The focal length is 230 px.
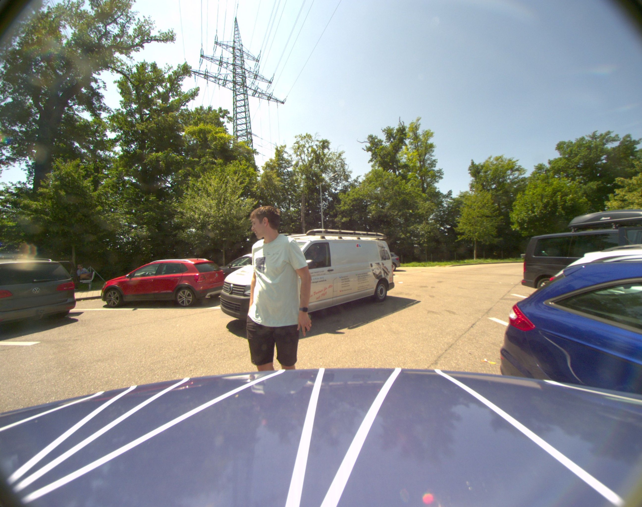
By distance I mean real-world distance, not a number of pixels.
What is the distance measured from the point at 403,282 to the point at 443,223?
27955mm

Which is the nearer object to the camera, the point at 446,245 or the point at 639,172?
the point at 639,172

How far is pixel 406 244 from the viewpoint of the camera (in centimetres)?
3002

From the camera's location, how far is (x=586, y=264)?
3631mm

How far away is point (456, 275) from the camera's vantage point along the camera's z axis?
1428 cm

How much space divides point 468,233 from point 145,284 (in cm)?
3155

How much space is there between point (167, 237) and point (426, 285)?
21.8m

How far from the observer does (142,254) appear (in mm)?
19849

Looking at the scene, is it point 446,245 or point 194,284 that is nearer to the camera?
point 194,284

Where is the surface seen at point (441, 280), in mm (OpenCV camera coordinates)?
(6593, 1338, 12416)

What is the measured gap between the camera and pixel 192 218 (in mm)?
15813

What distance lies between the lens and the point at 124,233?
18.6 metres

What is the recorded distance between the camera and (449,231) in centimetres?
3461

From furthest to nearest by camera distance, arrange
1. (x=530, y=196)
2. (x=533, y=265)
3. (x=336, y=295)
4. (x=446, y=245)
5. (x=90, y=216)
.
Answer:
(x=446, y=245) > (x=530, y=196) > (x=90, y=216) > (x=533, y=265) > (x=336, y=295)

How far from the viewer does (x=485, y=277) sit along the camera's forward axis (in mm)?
13051

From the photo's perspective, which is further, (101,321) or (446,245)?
(446,245)

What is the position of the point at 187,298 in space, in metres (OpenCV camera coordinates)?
(-4.04, 1.27, 6.78)

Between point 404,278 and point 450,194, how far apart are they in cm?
3218

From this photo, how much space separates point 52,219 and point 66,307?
30.6 ft

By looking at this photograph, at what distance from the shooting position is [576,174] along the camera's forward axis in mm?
45358

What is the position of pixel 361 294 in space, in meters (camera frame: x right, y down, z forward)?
(1.03, 1.02, 6.02)

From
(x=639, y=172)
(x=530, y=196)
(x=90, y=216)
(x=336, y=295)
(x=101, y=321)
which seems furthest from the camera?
(x=530, y=196)

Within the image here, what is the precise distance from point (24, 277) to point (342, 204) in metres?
25.2
